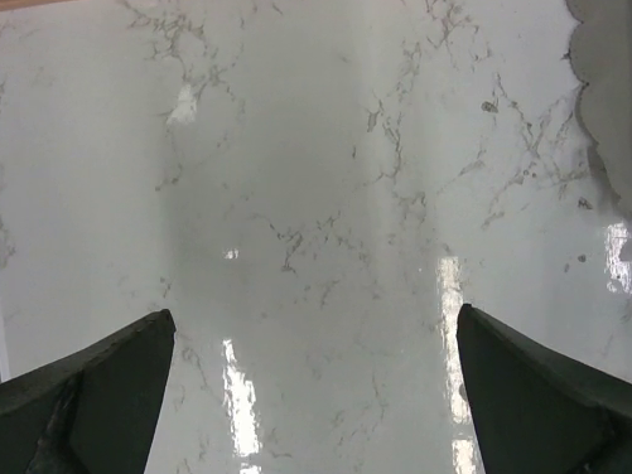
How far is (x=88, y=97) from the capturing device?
10.89 inches

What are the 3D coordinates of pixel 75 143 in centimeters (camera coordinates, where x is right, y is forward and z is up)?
(-13.3, 27.6, 5.2)

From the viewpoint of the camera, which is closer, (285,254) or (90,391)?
(90,391)

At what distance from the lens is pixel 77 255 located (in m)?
0.275

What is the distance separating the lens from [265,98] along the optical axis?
0.287m

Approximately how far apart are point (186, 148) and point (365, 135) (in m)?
0.103

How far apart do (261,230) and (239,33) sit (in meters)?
0.112

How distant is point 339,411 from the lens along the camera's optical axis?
11.40 inches

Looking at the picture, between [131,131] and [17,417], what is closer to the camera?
[17,417]

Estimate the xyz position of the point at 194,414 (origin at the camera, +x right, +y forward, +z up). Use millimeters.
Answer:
(-70, 281, -102)

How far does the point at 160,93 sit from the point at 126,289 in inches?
4.39

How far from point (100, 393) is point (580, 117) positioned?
311 millimetres

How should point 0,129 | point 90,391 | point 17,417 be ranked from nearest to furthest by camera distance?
1. point 17,417
2. point 90,391
3. point 0,129

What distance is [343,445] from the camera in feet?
0.950

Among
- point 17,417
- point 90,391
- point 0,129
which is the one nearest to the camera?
point 17,417

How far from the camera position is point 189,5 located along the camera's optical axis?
0.927 feet

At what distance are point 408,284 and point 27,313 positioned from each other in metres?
0.217

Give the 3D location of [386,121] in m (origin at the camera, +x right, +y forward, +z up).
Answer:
(0.041, 0.294, 0.067)

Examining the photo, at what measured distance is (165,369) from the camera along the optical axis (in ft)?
0.459

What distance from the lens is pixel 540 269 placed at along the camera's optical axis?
303 mm

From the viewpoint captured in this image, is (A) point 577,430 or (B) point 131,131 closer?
(A) point 577,430

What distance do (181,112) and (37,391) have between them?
0.221m

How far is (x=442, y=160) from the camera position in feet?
0.974
